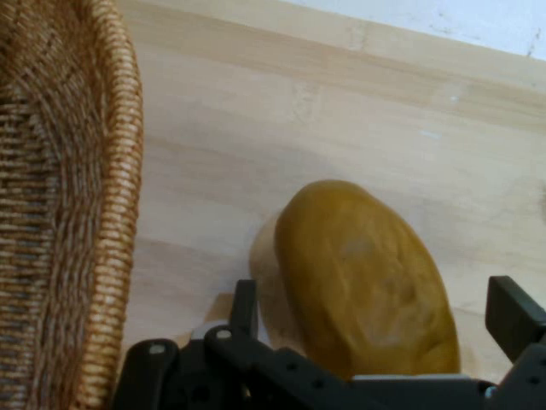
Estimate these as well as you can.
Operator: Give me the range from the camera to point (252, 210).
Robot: 9.5 inches
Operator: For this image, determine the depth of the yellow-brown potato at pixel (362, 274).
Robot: 6.9 inches
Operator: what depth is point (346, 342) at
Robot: 6.6 inches
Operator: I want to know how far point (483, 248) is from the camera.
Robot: 9.6 inches
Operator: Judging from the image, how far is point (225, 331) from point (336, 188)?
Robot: 3.3 inches
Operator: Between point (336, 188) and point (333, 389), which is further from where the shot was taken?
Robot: point (336, 188)
